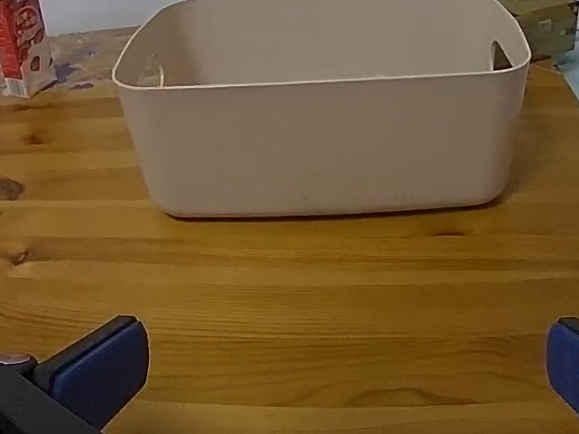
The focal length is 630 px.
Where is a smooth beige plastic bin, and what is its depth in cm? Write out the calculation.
Position in the image: (308, 101)
Endpoints: (123, 108), (522, 93)
Span in the image = sqrt((522 - 123)^2 + (108 - 93)^2) = 399 px
True span ≈ 26.9 cm
Depth = focal length * true span / span in the image = 630 * 26.9 / 399 = 42.5 cm
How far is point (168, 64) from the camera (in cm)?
53.8
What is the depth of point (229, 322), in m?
0.379
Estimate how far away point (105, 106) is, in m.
0.639
